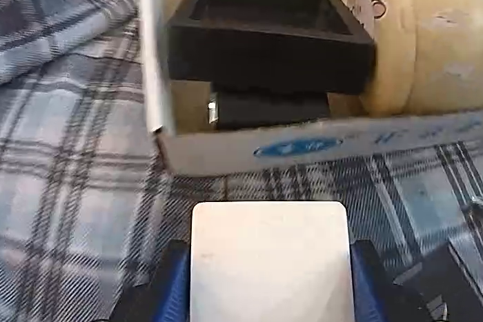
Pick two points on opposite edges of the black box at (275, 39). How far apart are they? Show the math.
Real size ~ 6.7 cm
Opposite edges: (168, 31), (375, 48)
Size in pixels = sqrt((375 - 168)**2 + (48 - 31)**2) = 208 px
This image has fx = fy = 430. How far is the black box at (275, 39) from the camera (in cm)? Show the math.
Depth = focal length * real size / size in pixels = 430 * 6.7 / 208 = 13.9 cm
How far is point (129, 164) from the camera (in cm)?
15.9
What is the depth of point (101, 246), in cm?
14.2
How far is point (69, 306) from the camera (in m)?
0.129
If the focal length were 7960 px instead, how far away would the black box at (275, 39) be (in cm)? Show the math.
Depth = focal length * real size / size in pixels = 7960 * 6.7 / 208 = 256.4 cm
